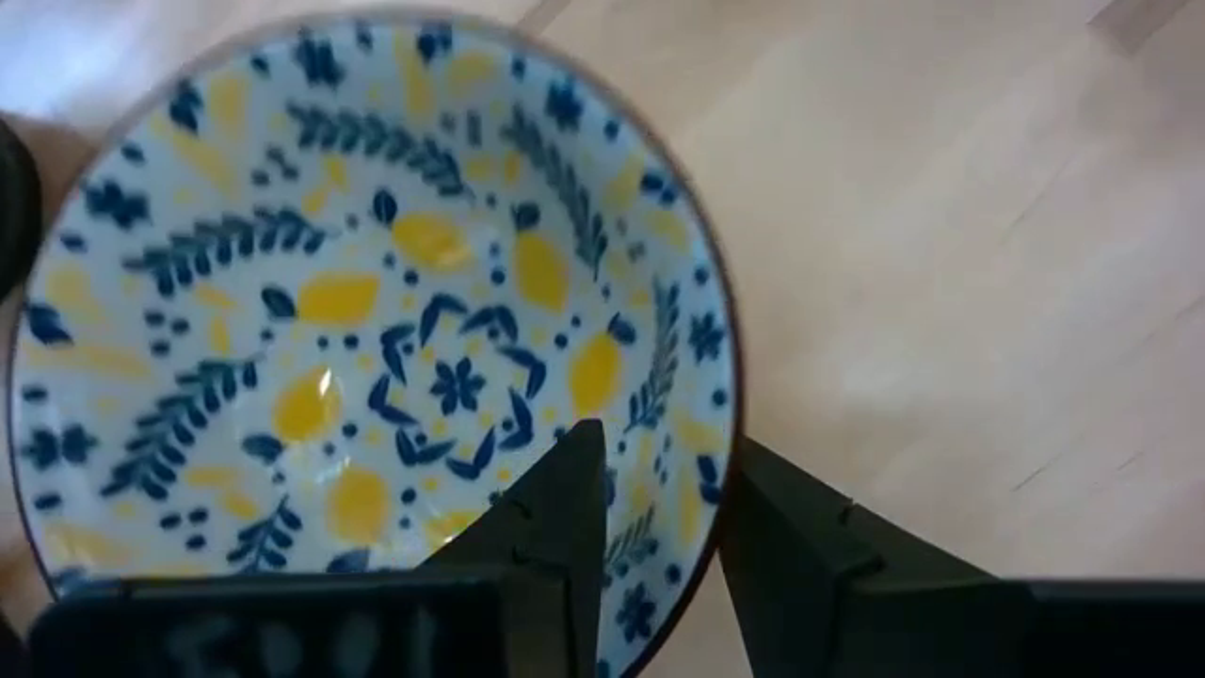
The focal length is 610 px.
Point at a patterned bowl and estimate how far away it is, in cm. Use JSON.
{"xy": [379, 272], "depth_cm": 13.5}
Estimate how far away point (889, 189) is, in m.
0.141
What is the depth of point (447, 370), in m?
0.140
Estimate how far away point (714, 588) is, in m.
0.144
